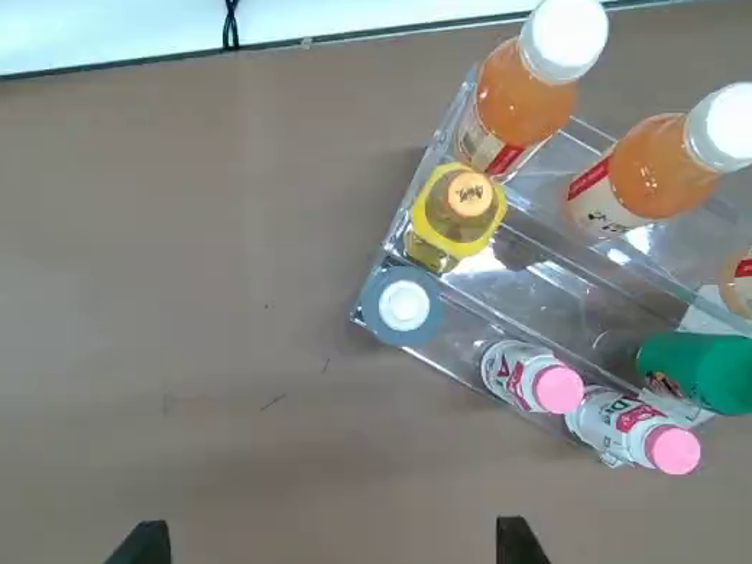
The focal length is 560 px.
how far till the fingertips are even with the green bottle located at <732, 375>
Approximately 26.5cm.
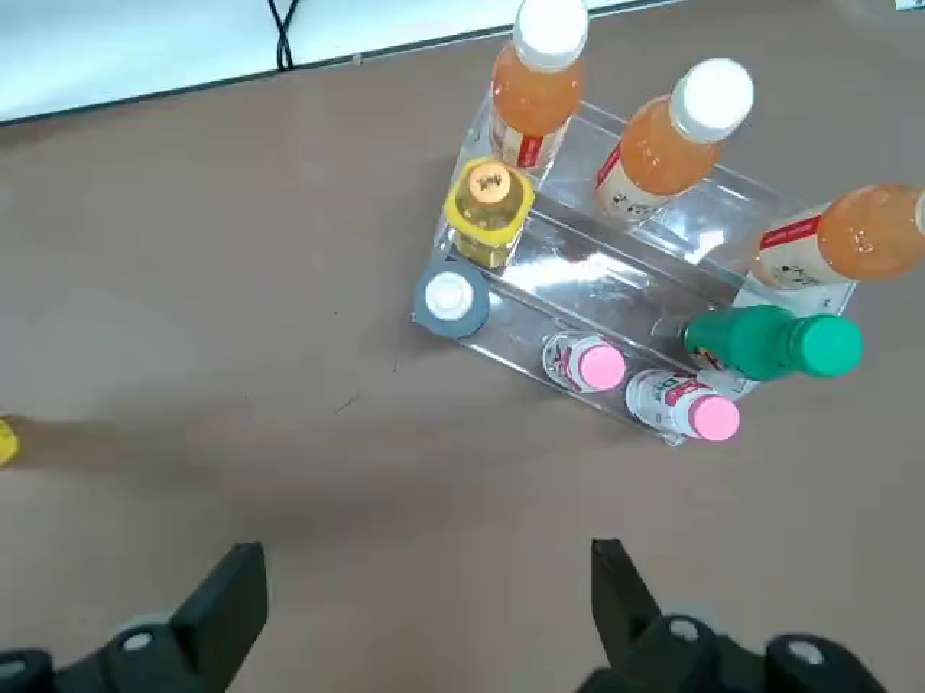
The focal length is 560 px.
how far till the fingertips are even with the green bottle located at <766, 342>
Approximately 28.7cm.
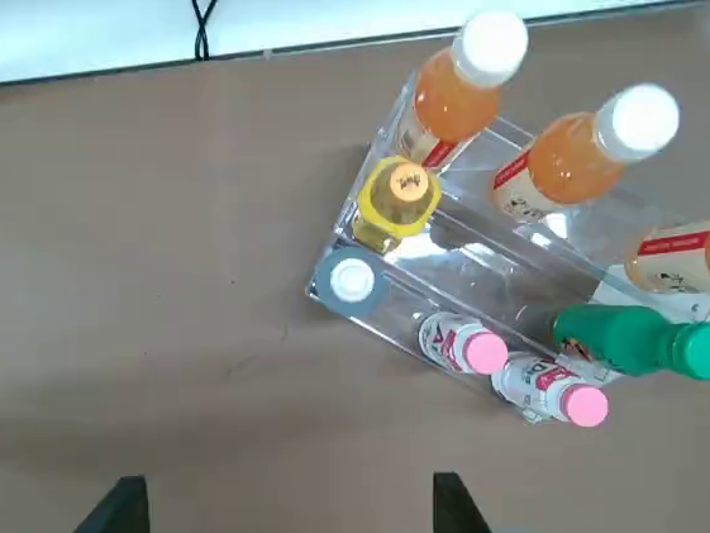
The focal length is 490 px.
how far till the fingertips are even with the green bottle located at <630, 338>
Approximately 27.6cm.
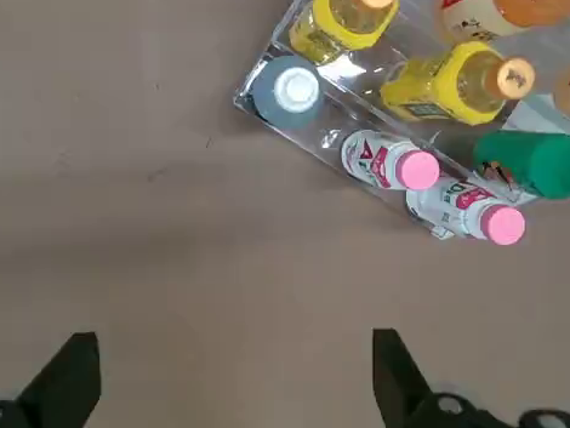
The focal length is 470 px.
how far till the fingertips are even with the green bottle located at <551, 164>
Approximately 28.7cm.
